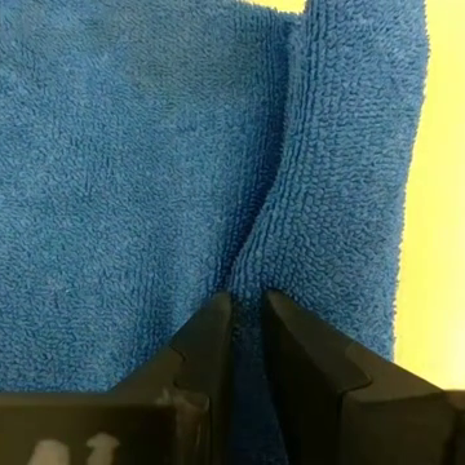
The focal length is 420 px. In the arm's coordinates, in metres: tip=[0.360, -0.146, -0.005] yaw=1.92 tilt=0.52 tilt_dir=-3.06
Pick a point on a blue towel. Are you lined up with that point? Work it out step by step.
Blue towel: at (249, 265)
Going straight down, the gripper lands at: (242, 309)
Gap right in the picture ≈ 0.000 m
Gap up in the picture ≈ 0.011 m
Picture right, in the arm's axes = (cos(yaw), sin(yaw)) = (cos(1.92), sin(1.92)) = (-0.342, 0.940)
Picture up, in the arm's axes = (-sin(yaw), cos(yaw)) = (-0.940, -0.342)
Move = gap right · picture right + gap up · picture up = 0.000 · (-0.342, 0.940) + 0.011 · (-0.940, -0.342) = (-0.010, -0.004) m
Goal = tip + move = (0.360, -0.146) + (-0.010, -0.004) = (0.350, -0.150) m
Length of the move = √((-0.010)² + (-0.004)²) = 0.011 m
Lined up (within 0.02 m)? 0.011 < 0.02, so yes
